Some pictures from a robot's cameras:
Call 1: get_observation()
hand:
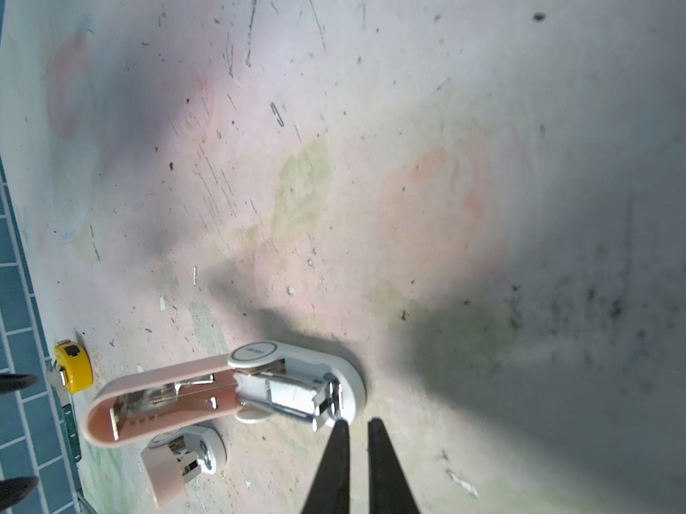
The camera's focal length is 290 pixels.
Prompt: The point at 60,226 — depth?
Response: 38.6 centimetres.

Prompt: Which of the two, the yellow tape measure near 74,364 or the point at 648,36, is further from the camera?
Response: The yellow tape measure near 74,364.

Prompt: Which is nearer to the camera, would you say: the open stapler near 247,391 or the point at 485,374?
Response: The point at 485,374.

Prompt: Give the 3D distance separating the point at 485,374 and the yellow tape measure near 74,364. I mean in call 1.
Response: 49.3 centimetres.

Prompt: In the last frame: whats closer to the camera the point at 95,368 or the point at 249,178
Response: The point at 249,178.

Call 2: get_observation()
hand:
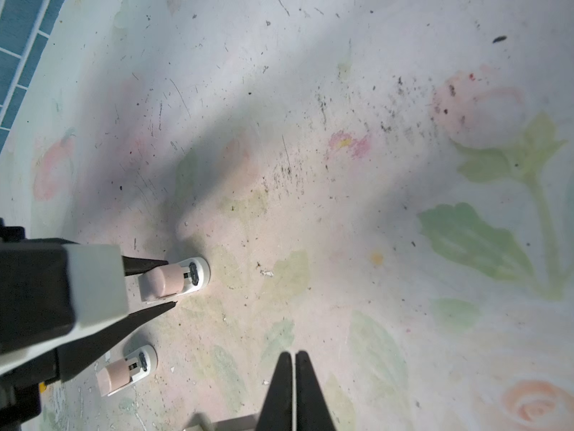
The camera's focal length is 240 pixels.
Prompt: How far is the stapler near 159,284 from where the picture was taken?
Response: 18.5 centimetres.

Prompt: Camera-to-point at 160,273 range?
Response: 18.6 centimetres.

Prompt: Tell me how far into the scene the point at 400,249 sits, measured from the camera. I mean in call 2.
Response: 13.9 centimetres.

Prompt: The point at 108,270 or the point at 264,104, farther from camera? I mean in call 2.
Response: The point at 264,104.

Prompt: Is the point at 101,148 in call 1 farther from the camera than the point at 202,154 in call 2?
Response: Yes.

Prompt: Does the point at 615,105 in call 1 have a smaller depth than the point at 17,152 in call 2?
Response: Yes.

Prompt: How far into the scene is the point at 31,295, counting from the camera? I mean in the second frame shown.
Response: 7.1 centimetres.

